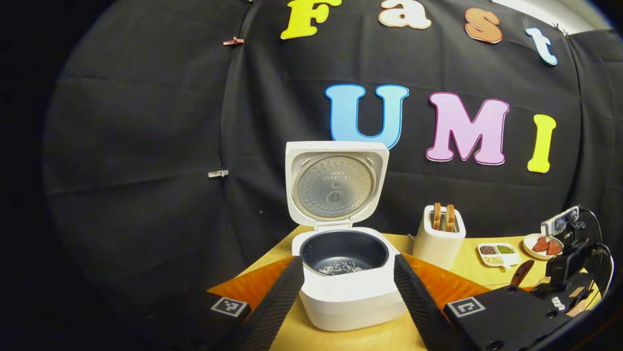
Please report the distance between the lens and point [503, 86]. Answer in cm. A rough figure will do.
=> 49 cm
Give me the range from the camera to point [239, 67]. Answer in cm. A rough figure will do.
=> 87 cm
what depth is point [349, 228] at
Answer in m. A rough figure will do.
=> 0.54 m
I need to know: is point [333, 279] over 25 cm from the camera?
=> Yep
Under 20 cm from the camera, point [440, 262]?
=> Nope
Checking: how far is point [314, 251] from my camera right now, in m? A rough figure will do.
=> 0.50 m
